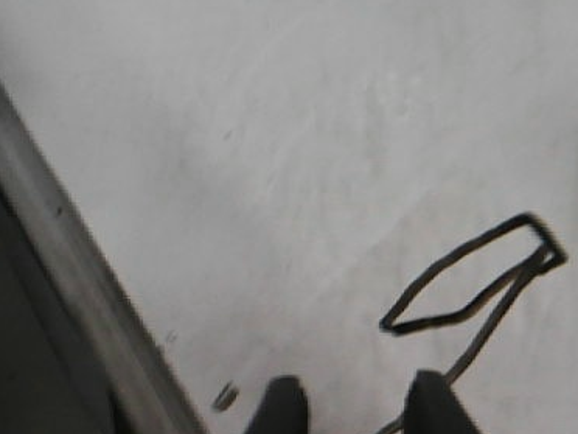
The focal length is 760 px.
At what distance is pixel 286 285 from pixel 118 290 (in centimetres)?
6.4

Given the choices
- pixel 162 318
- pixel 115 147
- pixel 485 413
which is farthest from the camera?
pixel 115 147

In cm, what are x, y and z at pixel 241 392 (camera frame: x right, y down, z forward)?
(-1.4, 5.1, 22.3)

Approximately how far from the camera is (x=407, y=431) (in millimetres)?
95

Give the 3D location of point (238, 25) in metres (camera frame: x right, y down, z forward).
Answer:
(-0.016, -0.061, 0.245)

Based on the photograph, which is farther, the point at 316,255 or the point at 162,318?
the point at 162,318

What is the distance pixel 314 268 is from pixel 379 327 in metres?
0.026

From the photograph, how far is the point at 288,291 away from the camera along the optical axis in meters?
0.220

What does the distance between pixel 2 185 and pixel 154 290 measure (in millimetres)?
81

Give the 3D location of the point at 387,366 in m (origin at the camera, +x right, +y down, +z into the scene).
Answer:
(0.026, 0.040, 0.201)

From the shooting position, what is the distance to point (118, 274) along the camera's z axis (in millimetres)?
255

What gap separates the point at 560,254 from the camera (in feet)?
0.596

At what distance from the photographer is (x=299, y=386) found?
4.46 inches

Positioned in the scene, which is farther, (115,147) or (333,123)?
(115,147)

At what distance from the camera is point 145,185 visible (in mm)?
254

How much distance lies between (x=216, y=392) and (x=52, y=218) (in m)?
0.092

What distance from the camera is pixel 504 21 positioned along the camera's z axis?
19.8cm

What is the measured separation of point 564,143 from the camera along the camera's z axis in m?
0.185

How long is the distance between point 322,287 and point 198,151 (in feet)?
0.209

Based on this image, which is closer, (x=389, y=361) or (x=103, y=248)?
(x=389, y=361)

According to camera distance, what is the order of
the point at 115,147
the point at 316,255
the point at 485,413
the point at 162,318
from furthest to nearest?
1. the point at 115,147
2. the point at 162,318
3. the point at 316,255
4. the point at 485,413

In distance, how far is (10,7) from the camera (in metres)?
0.305

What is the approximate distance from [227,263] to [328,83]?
6.2 centimetres
